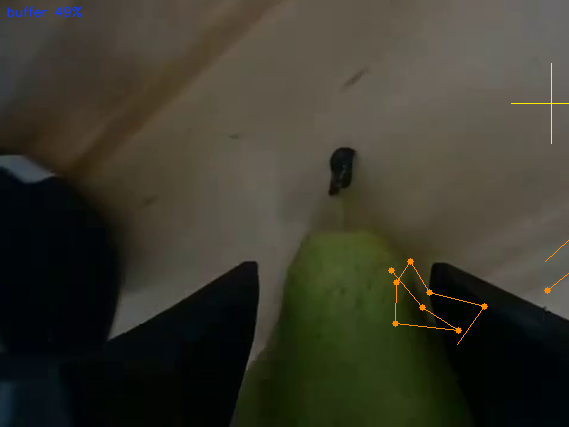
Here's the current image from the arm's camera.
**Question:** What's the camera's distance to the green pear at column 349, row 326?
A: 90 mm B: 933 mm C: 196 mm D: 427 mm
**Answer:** A

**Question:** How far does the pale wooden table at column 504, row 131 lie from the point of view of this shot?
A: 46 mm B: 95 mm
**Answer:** B

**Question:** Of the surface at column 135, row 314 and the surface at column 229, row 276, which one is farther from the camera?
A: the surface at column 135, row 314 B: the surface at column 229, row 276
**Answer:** A

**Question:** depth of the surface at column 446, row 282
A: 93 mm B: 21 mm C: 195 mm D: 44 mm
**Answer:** A

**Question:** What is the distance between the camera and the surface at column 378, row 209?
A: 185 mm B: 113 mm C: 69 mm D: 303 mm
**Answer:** B

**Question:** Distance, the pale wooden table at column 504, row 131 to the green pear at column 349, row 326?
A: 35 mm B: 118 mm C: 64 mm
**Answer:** C

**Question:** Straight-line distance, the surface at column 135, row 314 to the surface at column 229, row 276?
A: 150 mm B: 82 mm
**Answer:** B

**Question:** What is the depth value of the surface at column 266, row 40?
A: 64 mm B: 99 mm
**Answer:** B

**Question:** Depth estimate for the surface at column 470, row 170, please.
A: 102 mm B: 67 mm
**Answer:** A

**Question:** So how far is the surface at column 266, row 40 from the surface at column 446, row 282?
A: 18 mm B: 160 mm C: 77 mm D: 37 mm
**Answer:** C

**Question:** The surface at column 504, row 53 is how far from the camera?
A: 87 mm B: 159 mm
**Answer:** A

